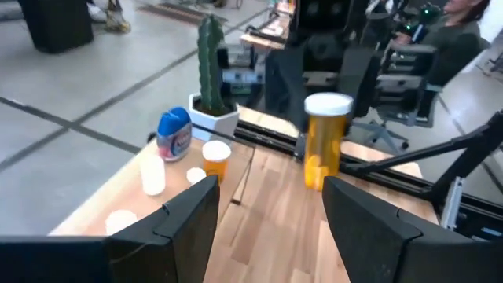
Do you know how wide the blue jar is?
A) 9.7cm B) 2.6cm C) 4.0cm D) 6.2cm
D) 6.2cm

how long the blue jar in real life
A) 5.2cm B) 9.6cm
B) 9.6cm

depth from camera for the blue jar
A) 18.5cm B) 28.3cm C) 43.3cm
C) 43.3cm

